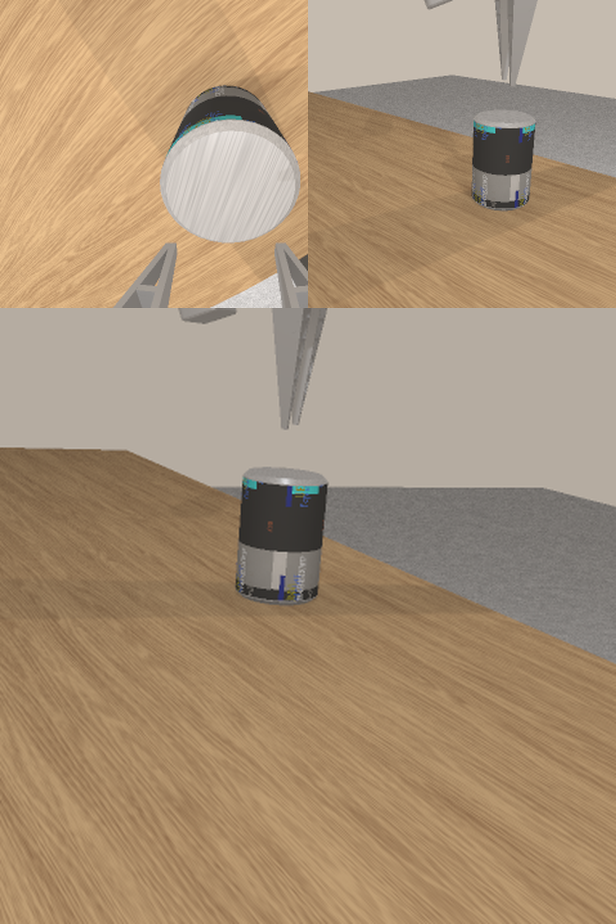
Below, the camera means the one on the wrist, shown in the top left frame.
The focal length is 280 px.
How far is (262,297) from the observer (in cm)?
123.6

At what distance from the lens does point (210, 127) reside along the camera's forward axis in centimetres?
12.6

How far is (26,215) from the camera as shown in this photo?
33.3 cm

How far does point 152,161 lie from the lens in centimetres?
26.2
